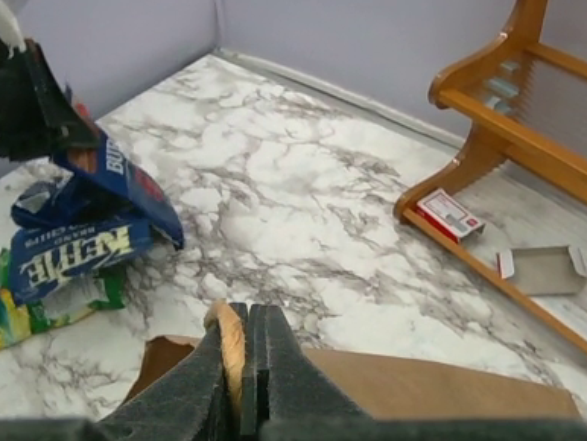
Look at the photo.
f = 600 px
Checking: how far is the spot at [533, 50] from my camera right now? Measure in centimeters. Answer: 62.7 cm
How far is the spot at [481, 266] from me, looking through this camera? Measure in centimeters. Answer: 60.2 cm
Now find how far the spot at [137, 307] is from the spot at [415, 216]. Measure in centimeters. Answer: 31.5 cm
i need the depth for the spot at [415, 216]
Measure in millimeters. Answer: 657 mm
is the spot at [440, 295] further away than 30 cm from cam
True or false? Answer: true
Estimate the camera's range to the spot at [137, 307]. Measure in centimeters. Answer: 63.1 cm
